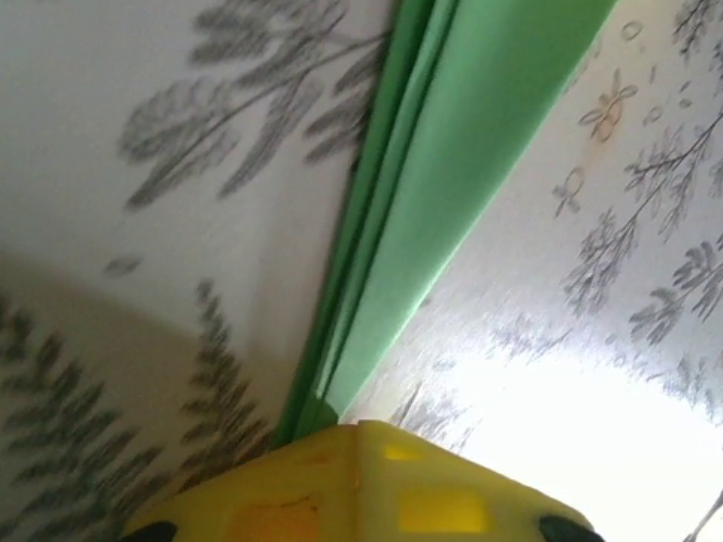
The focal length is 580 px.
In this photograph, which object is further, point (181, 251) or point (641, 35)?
point (641, 35)

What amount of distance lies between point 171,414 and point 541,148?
0.075 meters

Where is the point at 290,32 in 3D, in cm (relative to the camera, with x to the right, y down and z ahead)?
(-0.8, -2.7, 6.5)

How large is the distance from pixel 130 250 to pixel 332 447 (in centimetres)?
4.0

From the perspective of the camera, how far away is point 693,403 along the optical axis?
0.698ft

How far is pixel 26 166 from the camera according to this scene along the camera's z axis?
5.2cm

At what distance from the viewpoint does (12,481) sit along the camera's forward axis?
6.2 centimetres

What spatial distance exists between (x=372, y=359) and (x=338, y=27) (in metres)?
0.049

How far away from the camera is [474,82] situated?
3.38 inches

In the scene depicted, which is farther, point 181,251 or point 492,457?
point 492,457

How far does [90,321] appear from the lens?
6.1 centimetres

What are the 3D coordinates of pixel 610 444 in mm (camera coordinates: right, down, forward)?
(72, 50, 171)

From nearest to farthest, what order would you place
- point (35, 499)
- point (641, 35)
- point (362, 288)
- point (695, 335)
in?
point (35, 499), point (362, 288), point (641, 35), point (695, 335)

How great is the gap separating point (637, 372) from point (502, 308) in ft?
0.257

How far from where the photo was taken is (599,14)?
0.100 metres

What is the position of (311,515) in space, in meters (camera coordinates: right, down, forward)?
(-0.006, 0.030, 0.072)

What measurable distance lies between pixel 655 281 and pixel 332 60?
121 millimetres

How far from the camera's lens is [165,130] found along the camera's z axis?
0.060 m

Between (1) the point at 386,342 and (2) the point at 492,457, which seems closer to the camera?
(1) the point at 386,342

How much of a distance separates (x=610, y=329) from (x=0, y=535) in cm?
13.1

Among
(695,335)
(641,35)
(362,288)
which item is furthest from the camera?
(695,335)

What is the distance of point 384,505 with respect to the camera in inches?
2.66

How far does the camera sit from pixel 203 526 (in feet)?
0.211
